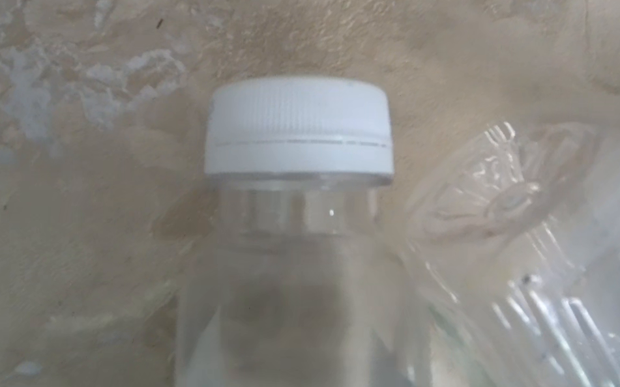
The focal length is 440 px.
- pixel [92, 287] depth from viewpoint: 5 inches
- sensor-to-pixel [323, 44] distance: 5 inches
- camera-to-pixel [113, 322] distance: 5 inches
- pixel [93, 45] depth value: 5 inches
